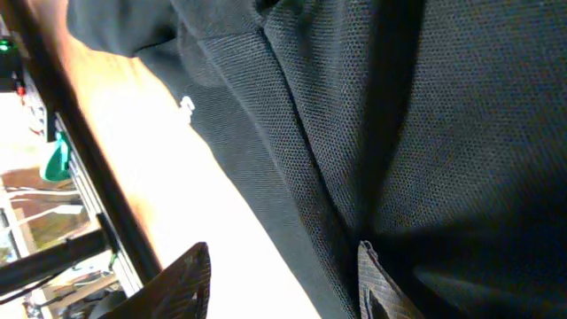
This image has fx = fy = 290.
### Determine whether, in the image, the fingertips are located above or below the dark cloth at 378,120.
below

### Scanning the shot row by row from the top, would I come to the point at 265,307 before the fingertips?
no

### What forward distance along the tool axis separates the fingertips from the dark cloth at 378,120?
0.8 cm

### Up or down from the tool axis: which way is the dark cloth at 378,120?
up

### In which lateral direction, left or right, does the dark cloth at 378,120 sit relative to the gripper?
right

